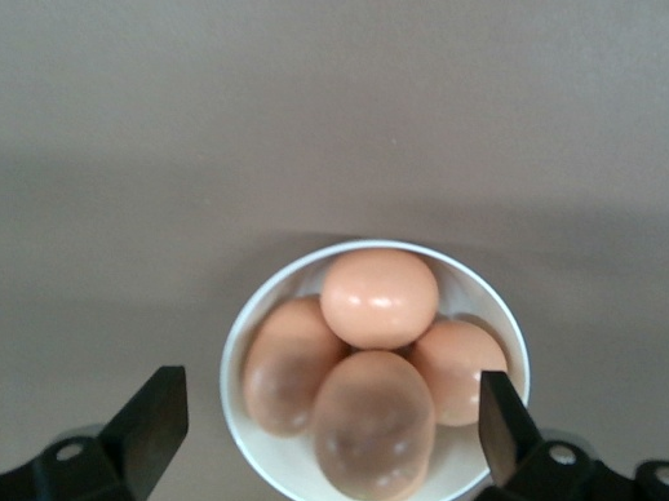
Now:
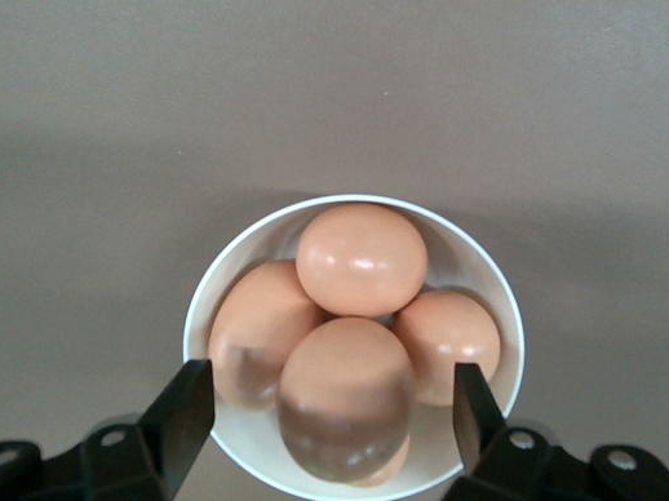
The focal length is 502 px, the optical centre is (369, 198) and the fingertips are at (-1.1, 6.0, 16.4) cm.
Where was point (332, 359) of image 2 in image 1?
[358, 390]
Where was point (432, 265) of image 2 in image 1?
[443, 296]
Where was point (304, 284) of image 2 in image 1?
[328, 322]
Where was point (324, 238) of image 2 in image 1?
[345, 280]
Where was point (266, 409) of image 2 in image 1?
[299, 436]
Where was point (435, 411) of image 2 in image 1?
[451, 430]
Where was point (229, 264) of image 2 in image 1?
[260, 304]
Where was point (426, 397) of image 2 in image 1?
[443, 419]
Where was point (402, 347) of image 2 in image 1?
[419, 376]
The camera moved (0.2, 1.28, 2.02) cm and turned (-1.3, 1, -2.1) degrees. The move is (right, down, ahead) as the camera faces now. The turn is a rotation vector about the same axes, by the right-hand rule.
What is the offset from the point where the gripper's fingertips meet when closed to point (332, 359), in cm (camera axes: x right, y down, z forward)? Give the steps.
Same point in image 1: (358, 390)
Lens distortion: small, but the shift is too small to rely on once the turn is undone
Depth by eye ≈ 15.1 cm
Right of the camera = (x − centre x) × depth ÷ focal length = (332 − 369) × 15.1 ÷ 502 = -1.1 cm
Down from the camera = (y − centre y) × depth ÷ focal length = (359 − 198) × 15.1 ÷ 502 = 4.8 cm
Offset = (right, down, depth) − fingertips = (-1.1, 4.8, 15.1) − (-1.1, 6.0, 16.4) = (0.0, -1.2, -1.3) cm
Would the fingertips close on that exact spot? maybe
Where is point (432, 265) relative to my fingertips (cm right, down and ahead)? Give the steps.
Same point in image 1: (443, 296)
Lens distortion: small, but the shift is too small to rely on once the turn is undone
Depth by eye ≈ 19.4 cm
Right of the camera = (x − centre x) × depth ÷ focal length = (432 − 369) × 19.4 ÷ 502 = 2.4 cm
Down from the camera = (y − centre y) × depth ÷ focal length = (265 − 198) × 19.4 ÷ 502 = 2.6 cm
Offset = (right, down, depth) − fingertips = (2.4, 2.6, 19.4) − (-1.1, 6.0, 16.4) = (3.5, -3.4, 3.0) cm
Would the fingertips close on that exact spot? no
